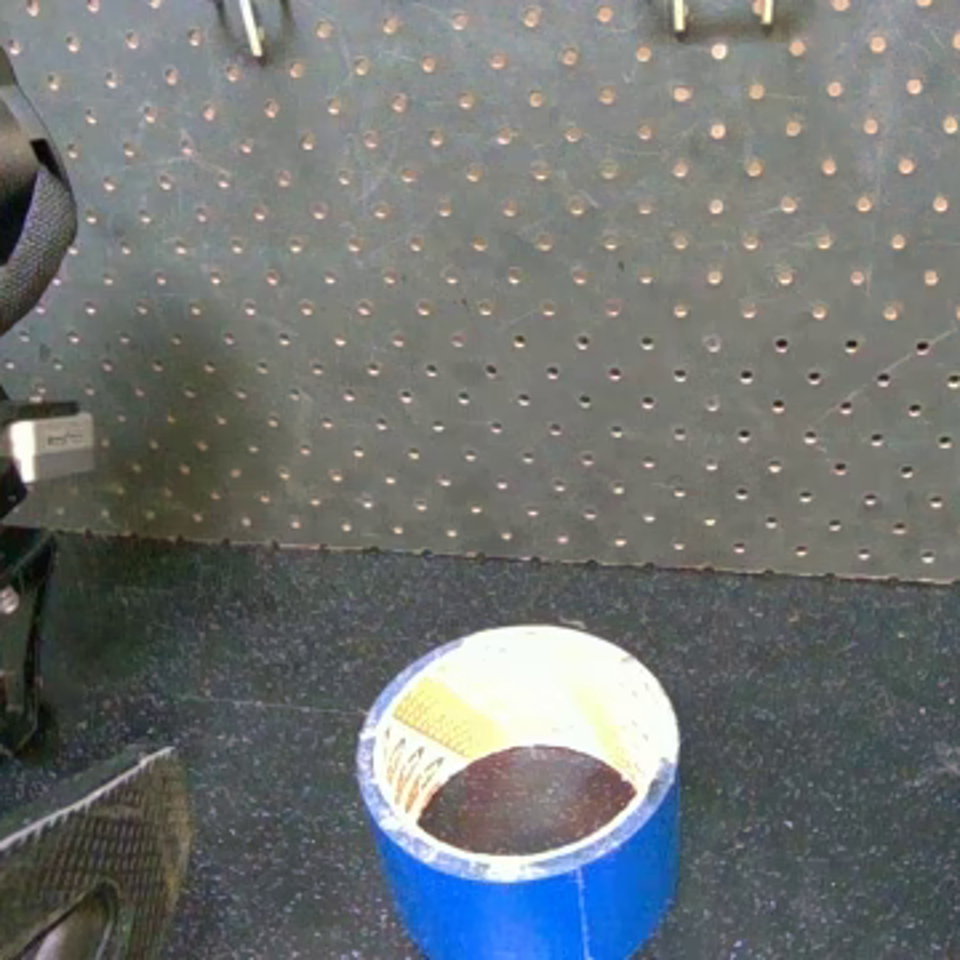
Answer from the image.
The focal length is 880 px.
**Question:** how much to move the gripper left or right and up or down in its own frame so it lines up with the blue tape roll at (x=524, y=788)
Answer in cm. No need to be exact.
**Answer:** left: 2 centimetres, down: 15 centimetres

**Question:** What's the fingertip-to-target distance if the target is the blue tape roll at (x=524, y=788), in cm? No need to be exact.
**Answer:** 20 centimetres

